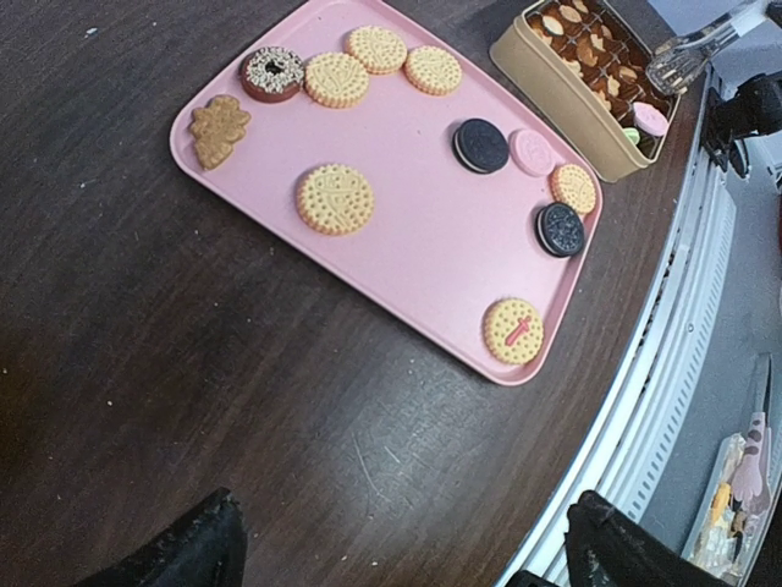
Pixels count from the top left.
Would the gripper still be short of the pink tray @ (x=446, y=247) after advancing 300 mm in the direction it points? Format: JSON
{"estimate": false}

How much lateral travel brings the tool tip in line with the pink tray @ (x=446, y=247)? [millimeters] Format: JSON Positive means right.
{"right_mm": 28}

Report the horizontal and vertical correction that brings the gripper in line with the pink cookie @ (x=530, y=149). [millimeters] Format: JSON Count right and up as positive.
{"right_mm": 105, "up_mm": 76}

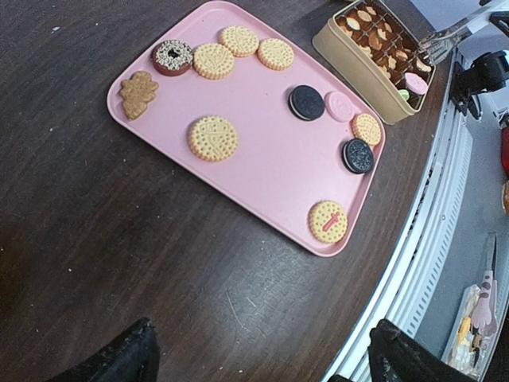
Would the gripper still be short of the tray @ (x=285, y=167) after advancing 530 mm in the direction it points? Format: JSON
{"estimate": false}

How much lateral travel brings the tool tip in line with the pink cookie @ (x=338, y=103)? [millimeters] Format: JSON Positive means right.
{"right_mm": 97}

